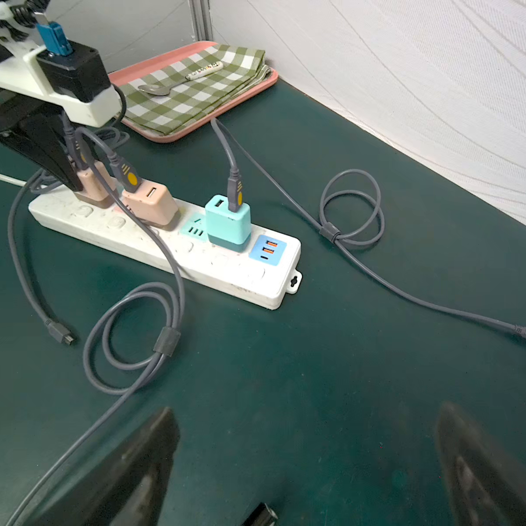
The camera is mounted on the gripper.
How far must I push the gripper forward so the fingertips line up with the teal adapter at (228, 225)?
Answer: 0.219 m
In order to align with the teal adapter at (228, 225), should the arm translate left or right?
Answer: Left
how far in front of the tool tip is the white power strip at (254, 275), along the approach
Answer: 0.212 m
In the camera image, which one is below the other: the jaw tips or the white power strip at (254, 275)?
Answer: The jaw tips
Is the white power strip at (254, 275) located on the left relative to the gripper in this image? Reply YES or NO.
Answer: YES
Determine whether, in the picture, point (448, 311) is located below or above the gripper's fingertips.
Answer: Above
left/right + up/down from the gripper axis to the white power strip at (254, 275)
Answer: 0.056 m to the left; 0.069 m down
